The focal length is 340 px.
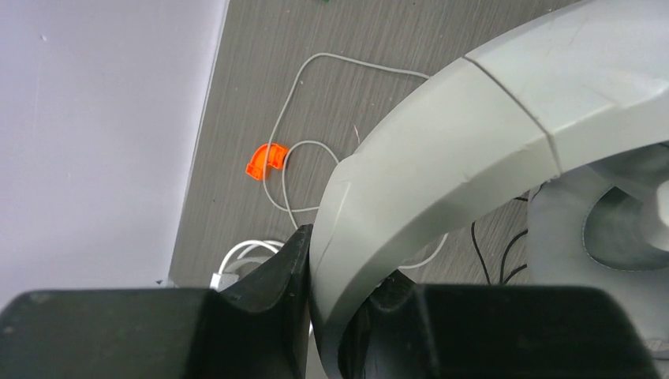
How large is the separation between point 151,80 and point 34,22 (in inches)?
6.22

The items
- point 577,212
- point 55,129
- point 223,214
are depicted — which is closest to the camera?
point 577,212

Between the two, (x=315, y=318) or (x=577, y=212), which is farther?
(x=577, y=212)

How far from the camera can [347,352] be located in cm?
9.6

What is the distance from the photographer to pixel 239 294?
0.07 metres

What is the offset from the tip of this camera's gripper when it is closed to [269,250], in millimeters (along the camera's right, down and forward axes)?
(-101, 76, 395)

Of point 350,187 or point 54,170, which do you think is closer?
point 350,187

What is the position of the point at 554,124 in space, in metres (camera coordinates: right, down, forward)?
(0.040, -0.012, 0.061)

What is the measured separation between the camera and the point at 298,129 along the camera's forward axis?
502mm

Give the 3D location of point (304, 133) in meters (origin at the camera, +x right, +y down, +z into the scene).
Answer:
(-0.044, -0.085, 0.496)

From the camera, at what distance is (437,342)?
0.03 m

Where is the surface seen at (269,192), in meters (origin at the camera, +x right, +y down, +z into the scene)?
(-0.103, 0.001, 0.541)

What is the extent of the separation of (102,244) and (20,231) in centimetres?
12.3

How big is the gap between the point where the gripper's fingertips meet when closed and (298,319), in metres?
0.07

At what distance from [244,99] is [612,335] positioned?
1.931 feet

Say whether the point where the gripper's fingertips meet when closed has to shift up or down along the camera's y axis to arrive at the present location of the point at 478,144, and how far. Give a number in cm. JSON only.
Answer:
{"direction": "up", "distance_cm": 2.7}

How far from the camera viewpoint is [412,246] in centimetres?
7.2

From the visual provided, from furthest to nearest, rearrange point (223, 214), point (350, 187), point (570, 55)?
point (223, 214), point (350, 187), point (570, 55)

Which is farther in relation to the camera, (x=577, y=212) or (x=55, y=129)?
(x=55, y=129)

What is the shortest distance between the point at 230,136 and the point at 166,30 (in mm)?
195

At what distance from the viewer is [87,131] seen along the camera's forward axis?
0.52 metres

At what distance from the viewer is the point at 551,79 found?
66 mm

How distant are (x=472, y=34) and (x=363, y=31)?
0.14 m

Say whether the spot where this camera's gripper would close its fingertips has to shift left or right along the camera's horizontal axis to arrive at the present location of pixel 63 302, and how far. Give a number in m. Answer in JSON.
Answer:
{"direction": "left", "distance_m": 0.024}

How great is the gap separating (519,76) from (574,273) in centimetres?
12.2

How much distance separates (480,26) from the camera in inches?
13.97

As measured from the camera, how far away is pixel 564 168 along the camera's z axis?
0.06 meters
